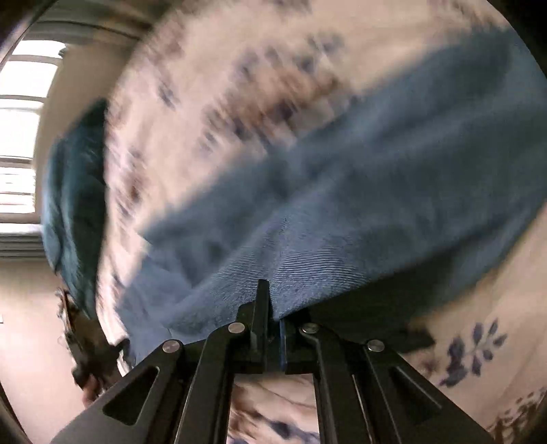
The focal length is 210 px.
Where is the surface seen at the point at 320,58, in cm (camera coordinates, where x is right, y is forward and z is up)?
(5.7, 17.8, 19.8)

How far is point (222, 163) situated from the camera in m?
0.25

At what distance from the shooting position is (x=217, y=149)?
0.25 metres

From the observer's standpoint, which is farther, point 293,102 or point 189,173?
point 189,173

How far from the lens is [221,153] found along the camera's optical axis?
0.817 ft

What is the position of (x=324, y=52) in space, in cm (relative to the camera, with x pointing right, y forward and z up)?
(6.2, 17.5, 20.8)

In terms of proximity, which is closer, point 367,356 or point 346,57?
point 367,356

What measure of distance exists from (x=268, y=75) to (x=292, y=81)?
4.1cm

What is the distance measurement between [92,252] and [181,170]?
501mm

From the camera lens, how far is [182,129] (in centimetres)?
30.4

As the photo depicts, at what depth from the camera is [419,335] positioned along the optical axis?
123 mm

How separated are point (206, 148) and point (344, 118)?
0.19 metres

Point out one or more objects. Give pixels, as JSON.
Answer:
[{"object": "blanket", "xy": [479, 307]}, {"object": "denim", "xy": [359, 191]}, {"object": "window", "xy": [20, 136]}]

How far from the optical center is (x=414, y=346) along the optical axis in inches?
4.83

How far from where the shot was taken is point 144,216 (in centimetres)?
36.1

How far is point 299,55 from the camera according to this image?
192 mm

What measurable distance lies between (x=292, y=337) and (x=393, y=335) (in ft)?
0.37

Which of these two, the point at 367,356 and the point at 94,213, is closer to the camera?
the point at 367,356
